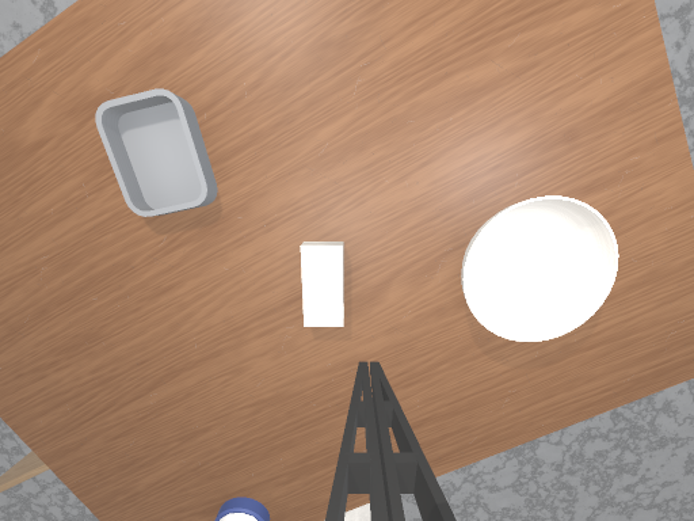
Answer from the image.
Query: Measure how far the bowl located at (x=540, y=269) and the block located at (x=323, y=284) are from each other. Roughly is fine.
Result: Around 0.29 m.
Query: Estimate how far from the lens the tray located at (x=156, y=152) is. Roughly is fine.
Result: Depth: 0.34 m.
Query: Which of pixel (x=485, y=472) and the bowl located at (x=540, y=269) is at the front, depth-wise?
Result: The closer one is the bowl located at (x=540, y=269).
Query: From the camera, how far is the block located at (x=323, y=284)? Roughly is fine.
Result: 0.35 m or so.
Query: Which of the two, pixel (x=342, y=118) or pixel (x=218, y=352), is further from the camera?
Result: Pixel (x=218, y=352) is the farther one.
